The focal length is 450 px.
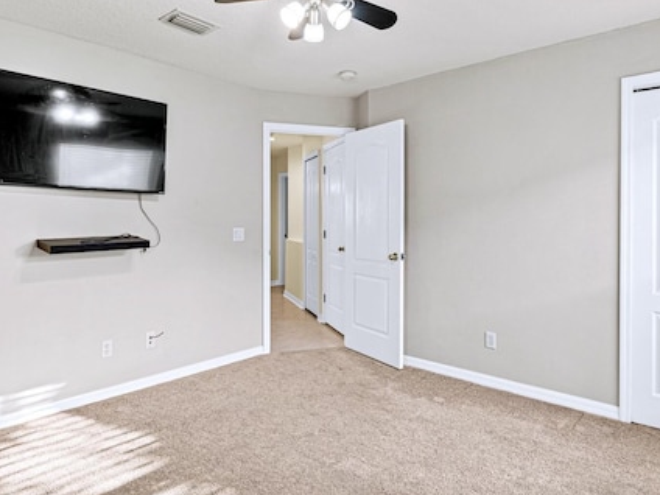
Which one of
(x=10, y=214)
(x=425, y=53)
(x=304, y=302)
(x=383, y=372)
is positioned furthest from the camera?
(x=304, y=302)

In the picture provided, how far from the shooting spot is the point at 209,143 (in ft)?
12.6

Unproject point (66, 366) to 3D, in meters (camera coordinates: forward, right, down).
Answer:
(3.07, -1.79, 0.80)

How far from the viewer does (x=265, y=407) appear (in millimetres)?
3162

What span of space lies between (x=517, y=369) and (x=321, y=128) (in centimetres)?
274

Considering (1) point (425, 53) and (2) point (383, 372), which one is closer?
(1) point (425, 53)

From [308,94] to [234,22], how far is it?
168cm

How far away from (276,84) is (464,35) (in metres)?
1.74

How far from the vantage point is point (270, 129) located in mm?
4259

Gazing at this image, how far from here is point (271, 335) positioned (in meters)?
5.02

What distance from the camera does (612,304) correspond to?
3.02 metres

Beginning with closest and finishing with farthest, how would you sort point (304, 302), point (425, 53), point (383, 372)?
point (425, 53) < point (383, 372) < point (304, 302)

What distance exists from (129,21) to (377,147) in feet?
7.22

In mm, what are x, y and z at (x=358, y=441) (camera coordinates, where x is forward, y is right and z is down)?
(2697, 165, 1126)

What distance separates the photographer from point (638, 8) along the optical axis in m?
2.61

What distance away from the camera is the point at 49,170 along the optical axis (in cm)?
283

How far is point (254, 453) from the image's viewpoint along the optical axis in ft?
8.31

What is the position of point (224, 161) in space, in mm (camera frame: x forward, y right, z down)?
(3964, -934, -770)

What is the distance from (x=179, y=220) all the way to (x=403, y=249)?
6.31ft

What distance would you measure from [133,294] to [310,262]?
3106 millimetres

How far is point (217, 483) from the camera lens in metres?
2.25

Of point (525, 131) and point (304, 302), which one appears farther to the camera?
point (304, 302)

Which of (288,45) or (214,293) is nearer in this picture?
(288,45)
